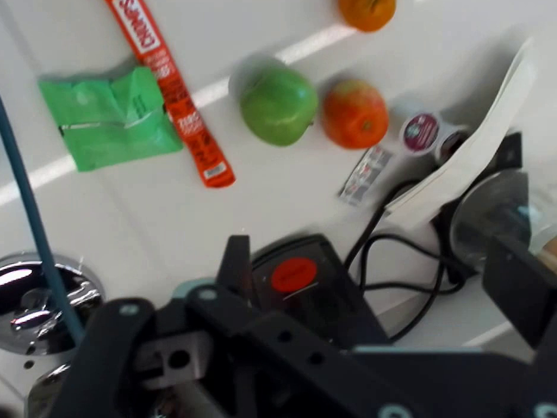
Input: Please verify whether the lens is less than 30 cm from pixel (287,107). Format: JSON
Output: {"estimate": false}
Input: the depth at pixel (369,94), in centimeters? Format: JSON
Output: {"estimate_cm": 41.7}
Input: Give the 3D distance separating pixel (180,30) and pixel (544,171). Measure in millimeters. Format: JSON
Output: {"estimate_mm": 492}
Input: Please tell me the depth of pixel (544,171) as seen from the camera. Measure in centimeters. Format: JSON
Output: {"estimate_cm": 57.7}
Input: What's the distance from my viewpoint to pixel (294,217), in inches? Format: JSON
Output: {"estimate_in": 20.1}
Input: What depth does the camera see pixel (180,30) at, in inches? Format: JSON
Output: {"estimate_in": 15.3}
